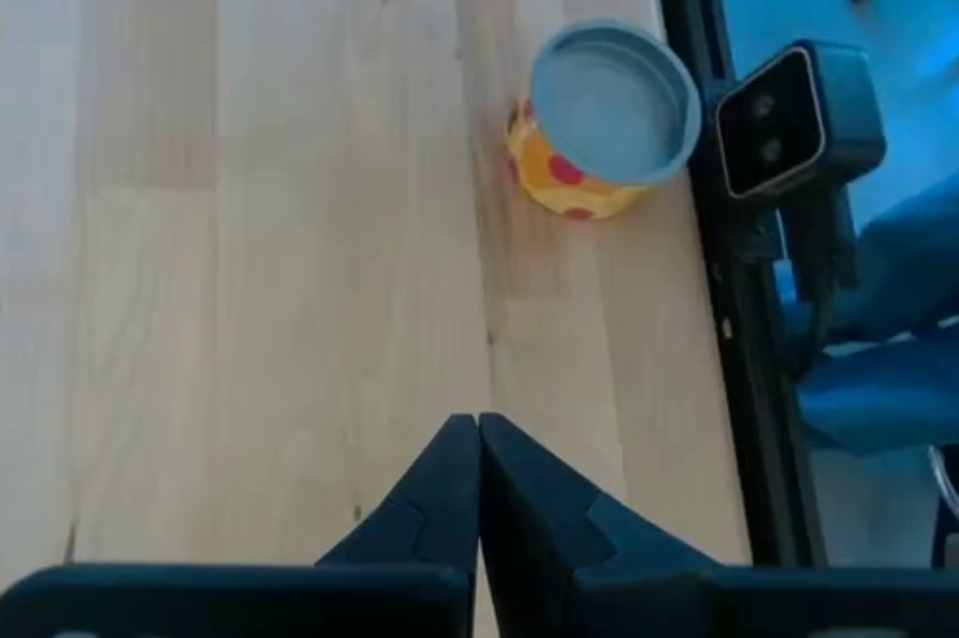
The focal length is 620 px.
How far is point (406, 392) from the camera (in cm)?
21.9
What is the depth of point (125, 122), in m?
0.220
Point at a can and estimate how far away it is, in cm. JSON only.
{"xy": [606, 118], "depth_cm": 22.3}
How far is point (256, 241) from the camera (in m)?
0.220
